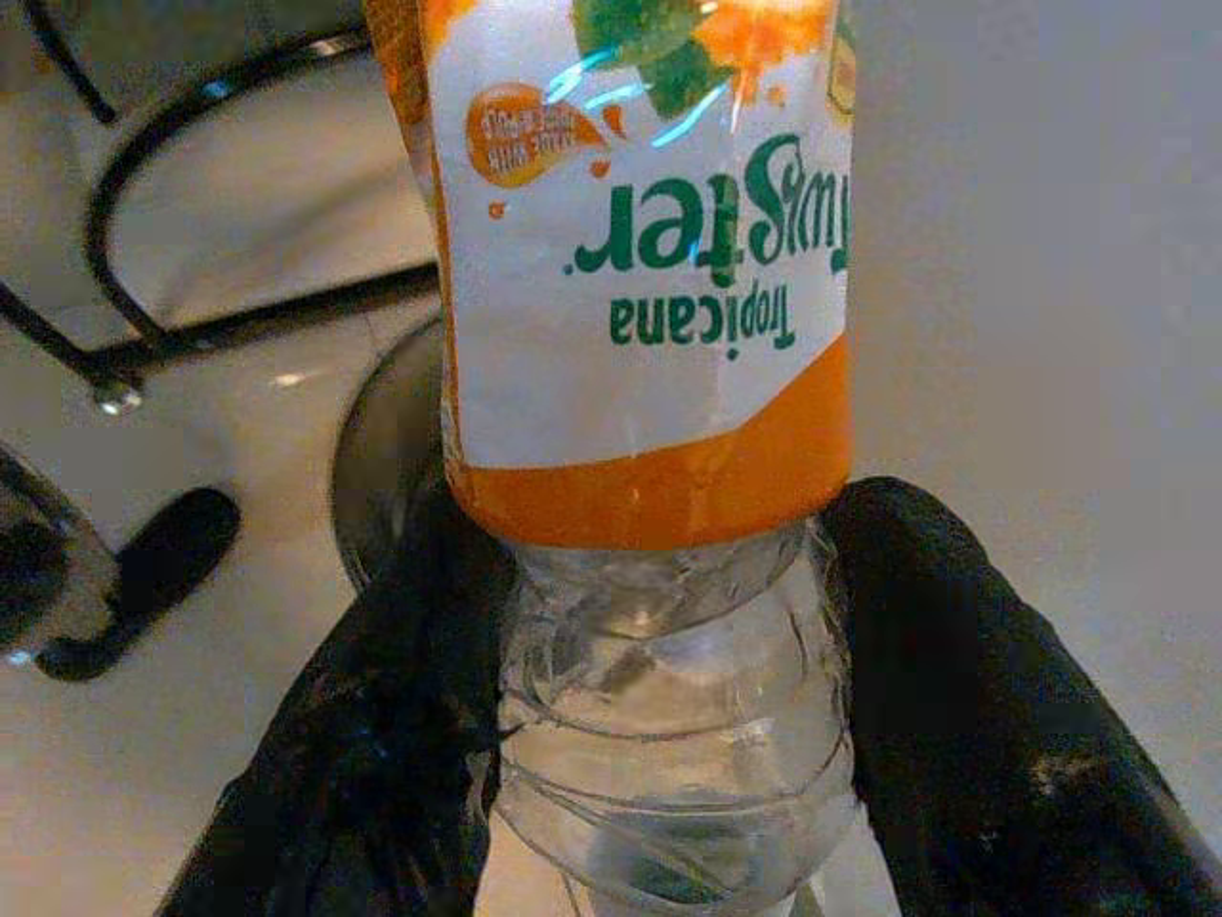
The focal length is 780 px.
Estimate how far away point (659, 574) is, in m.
0.072
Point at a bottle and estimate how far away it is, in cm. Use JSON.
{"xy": [631, 163], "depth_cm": 6.0}
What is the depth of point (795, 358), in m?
0.066
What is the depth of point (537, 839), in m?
0.093
